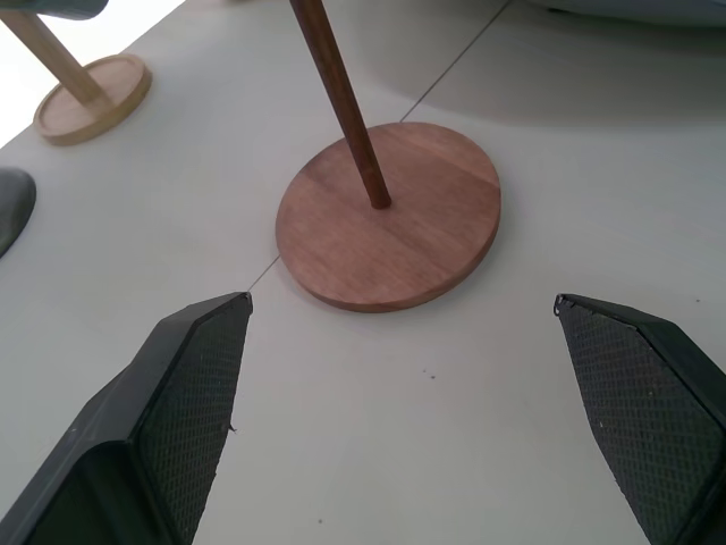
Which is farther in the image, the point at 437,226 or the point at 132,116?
the point at 132,116

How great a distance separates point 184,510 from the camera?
0.067 meters

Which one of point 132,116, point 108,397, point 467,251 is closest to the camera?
point 108,397

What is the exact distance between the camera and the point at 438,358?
0.700ft

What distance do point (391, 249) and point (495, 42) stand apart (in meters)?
0.193

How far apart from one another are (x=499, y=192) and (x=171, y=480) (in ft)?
0.721

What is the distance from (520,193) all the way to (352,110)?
4.18 inches

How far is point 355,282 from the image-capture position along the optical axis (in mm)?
239

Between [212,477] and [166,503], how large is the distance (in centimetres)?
1.6

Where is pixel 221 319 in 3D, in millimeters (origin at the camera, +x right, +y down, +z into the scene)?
(-26, 9, 83)

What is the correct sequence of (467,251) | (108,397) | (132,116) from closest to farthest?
(108,397)
(467,251)
(132,116)

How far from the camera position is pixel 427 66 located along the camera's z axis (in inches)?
12.95

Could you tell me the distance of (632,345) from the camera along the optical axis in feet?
0.247

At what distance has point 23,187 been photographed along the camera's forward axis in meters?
0.388

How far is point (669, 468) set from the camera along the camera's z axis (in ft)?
0.217

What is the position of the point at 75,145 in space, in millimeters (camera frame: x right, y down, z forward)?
(-266, -118, 412)

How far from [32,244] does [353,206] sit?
0.272 meters

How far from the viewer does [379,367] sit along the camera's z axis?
0.220 metres

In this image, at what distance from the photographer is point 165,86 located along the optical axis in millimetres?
426

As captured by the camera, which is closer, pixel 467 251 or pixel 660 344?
pixel 660 344

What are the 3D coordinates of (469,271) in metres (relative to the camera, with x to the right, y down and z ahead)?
(0.055, 0.000, 0.229)

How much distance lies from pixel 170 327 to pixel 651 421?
7.9 cm

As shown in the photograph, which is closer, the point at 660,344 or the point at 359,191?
the point at 660,344
